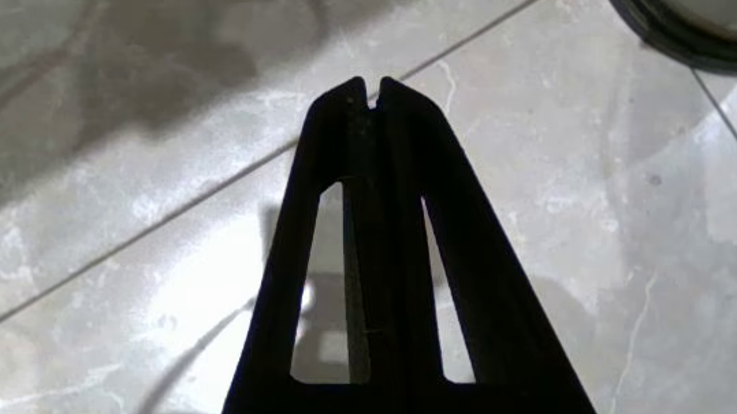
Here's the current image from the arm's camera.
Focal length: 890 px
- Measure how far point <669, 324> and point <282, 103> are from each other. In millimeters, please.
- Approx. 333 mm
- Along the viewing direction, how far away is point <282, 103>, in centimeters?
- Approx. 67.6 cm
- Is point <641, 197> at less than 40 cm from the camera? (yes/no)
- No
